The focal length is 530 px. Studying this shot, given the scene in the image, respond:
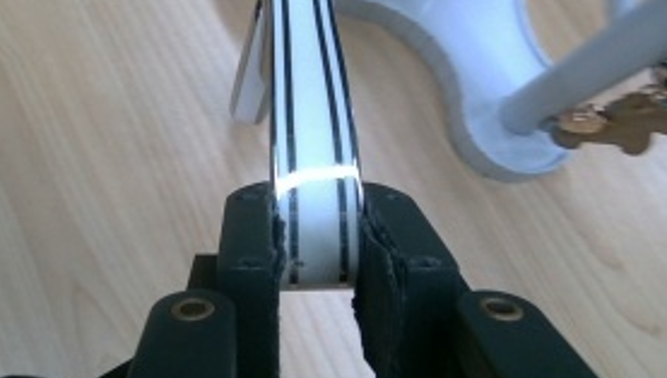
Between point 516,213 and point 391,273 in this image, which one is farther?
point 516,213

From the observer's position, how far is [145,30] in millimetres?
237

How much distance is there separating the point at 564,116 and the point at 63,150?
0.21 meters

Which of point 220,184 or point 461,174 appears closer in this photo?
point 220,184

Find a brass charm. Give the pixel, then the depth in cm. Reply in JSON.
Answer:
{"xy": [639, 121], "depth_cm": 20.8}

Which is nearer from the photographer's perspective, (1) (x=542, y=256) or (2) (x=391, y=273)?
(2) (x=391, y=273)

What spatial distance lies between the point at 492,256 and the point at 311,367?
3.80 inches

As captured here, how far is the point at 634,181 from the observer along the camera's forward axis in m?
0.27

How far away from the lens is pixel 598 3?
0.954 ft

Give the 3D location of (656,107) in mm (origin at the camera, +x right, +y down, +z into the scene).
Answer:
(112, -28, 196)

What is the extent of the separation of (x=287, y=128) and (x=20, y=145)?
16.3cm

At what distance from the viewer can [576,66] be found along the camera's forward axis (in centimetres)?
20.2

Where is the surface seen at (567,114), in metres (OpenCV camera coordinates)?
(0.092, -0.030, 0.220)

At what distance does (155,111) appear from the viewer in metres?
0.23

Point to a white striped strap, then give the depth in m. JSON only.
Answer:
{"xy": [311, 92], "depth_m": 0.116}

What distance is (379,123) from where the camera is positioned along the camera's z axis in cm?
25.0

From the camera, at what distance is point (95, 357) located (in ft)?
0.66

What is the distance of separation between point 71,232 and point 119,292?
33 millimetres

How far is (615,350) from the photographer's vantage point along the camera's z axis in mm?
250
